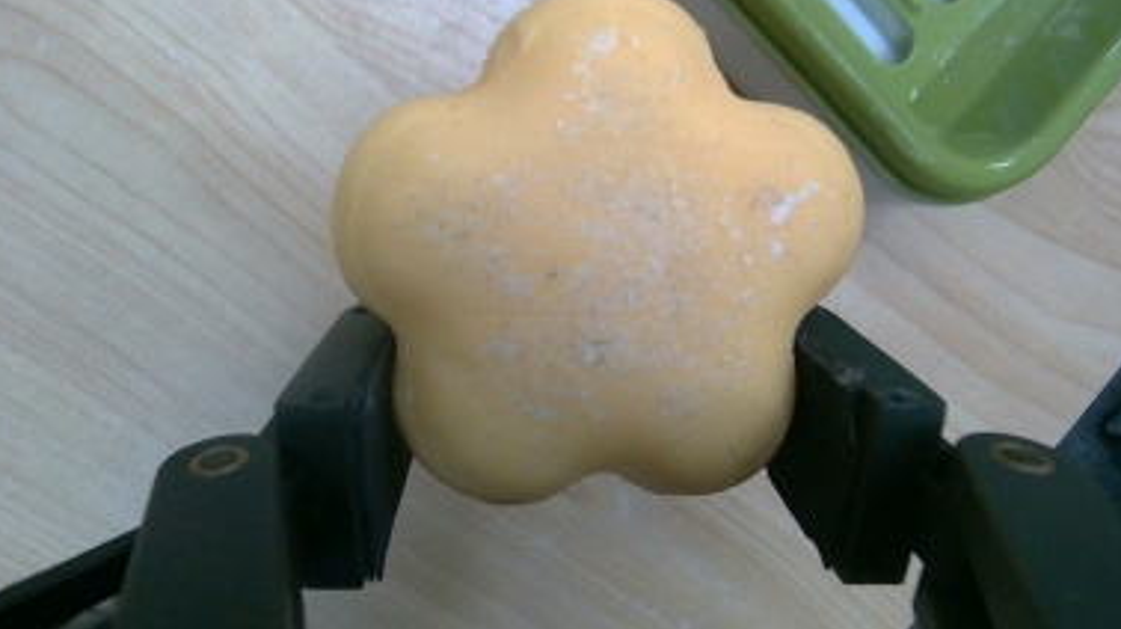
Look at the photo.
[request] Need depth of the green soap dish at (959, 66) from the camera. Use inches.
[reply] roughly 5.4 in
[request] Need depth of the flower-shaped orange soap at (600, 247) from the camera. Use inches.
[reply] roughly 2.8 in
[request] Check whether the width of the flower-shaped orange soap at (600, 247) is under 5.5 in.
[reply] yes
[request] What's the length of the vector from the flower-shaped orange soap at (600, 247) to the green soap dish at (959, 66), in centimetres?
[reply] roughly 11.7 cm
